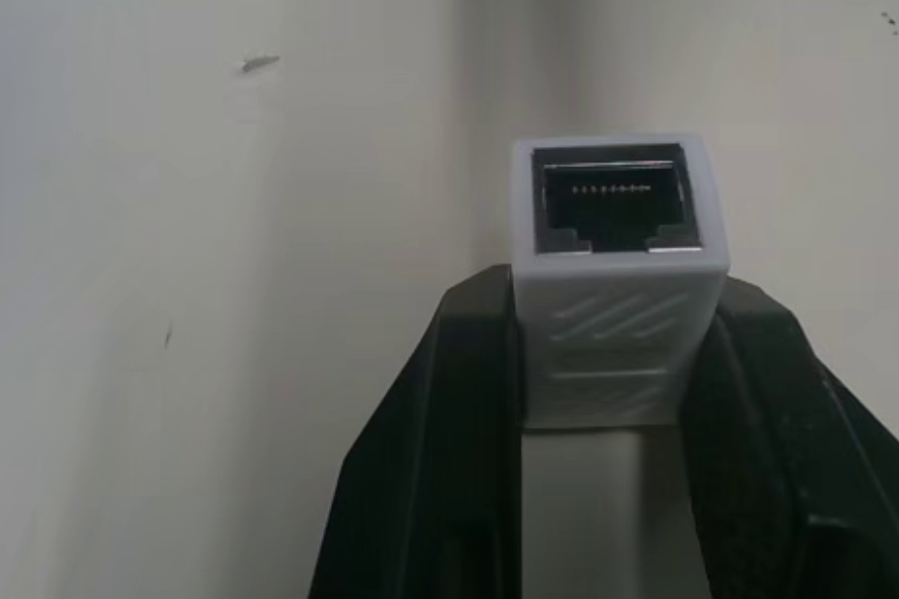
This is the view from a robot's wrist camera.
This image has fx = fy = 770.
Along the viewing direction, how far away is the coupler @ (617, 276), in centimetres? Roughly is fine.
7
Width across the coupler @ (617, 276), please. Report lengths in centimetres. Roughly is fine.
2
